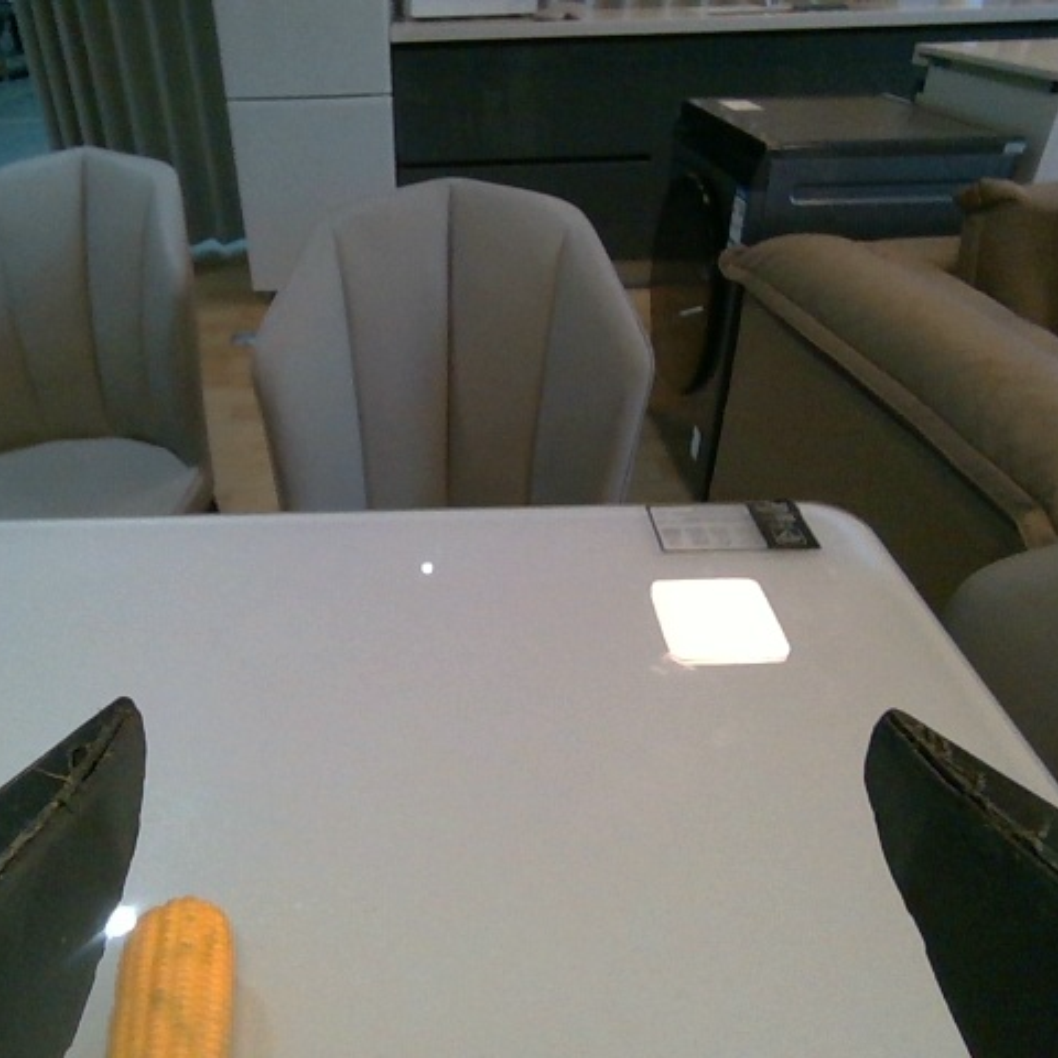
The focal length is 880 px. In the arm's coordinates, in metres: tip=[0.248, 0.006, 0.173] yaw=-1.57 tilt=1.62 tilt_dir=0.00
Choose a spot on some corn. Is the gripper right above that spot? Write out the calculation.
Corn: pixel (175, 968)
Where the gripper would land: below the image
Gap right in the image: about -0.122 m
Gap up in the image: about 0.158 m
Image right, in the arm's axes = (cos(yaw), sin(yaw)) = (cos(-1.57), sin(-1.57)) = (0.001, -1.000)
Image up, in the arm's axes = (-sin(yaw), cos(yaw)) = (1.000, 0.001)
Move = gap right * image right + gap up * image up = -0.122 * (0.001, -1.000) + 0.158 * (1.000, 0.001) = (0.158, 0.122) m
New position = tip + move = (0.248, 0.006) + (0.158, 0.122) = (0.406, 0.128) m
Length of the move = sqrt(0.158^2 + 0.122^2) = 0.200 m
Lined up (within 0.02 m)? 0.200 >= 0.02, so no
